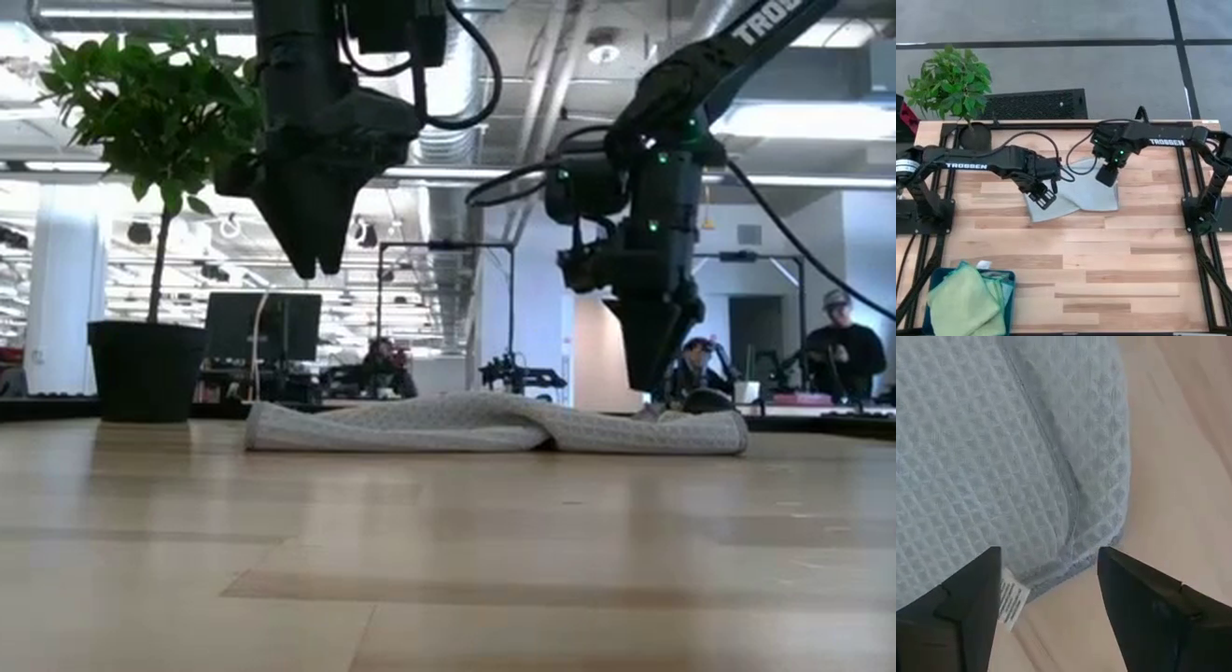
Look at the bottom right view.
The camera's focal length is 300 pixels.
Operator: Teleop check — nudging the hand 1.5 cm forward, would it still be short of the white label at (1012, 600)?
Robot: yep
Operator: Before approaching the white label at (1012, 600), how far must I move horizontally and vertically to be lined up, in centimeters?
Robot: left: 1.5 cm and down: 4.7 cm
